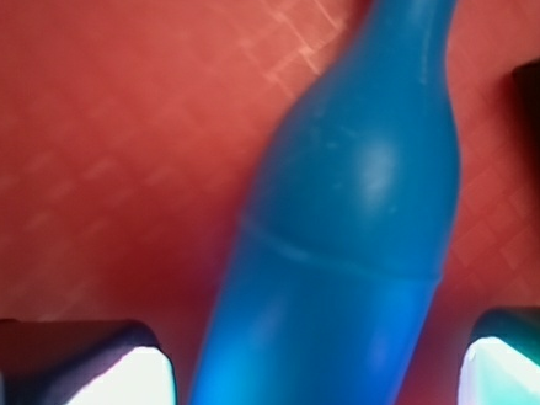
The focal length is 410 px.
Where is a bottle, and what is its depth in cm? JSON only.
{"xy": [345, 220], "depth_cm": 5.3}
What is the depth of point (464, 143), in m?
0.08
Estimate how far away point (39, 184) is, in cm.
7.5
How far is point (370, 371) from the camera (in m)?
0.06
